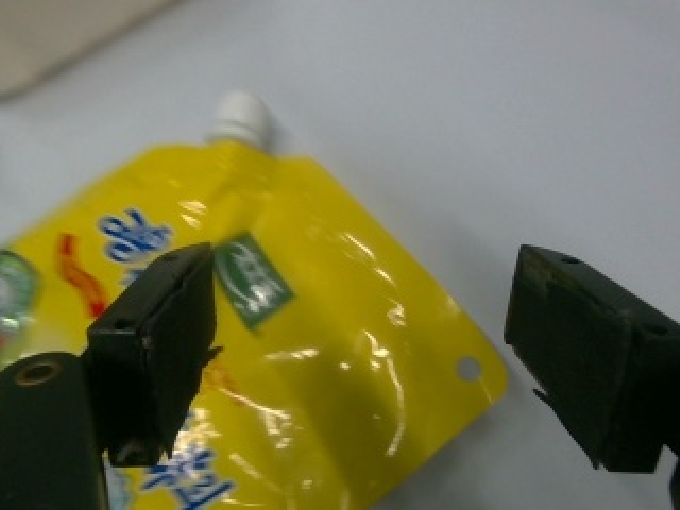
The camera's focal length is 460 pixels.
Camera distance of point [600, 232] in cm?
16.9 centimetres

which is nearer, point [304, 32] or point [447, 451]
Point [447, 451]

Point [602, 141]: less than 26 centimetres from camera? Return a boolean.
True

From the camera, how far is point [226, 156] in cm?
16.1 centimetres

